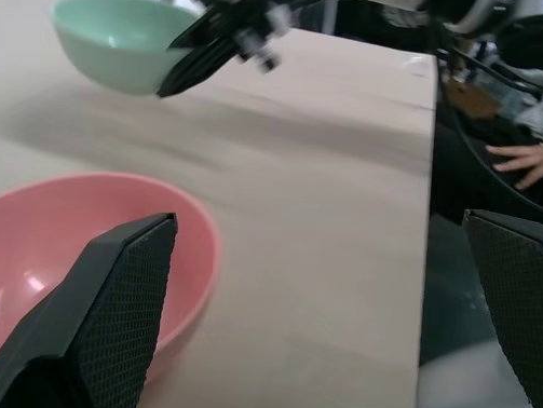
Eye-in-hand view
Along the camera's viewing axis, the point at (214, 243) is 21.7 cm out.
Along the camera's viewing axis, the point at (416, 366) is 23.3 cm out.
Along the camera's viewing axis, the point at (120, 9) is 39.7 cm out.
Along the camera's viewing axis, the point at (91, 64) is 33.9 cm out.
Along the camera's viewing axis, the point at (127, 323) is 7.3 cm out.
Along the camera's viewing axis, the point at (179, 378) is 21.5 cm out.
